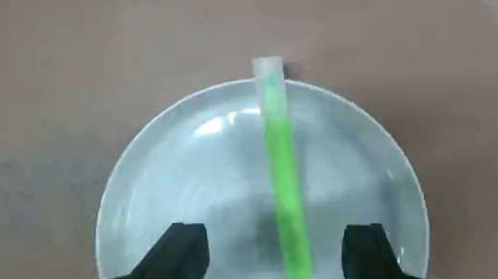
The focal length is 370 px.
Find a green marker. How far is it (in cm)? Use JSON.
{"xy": [282, 174], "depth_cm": 20.9}
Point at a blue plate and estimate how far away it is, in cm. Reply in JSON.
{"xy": [261, 202], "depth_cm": 21.8}
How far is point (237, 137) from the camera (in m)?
0.21
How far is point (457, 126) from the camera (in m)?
0.23
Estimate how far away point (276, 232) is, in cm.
21.9
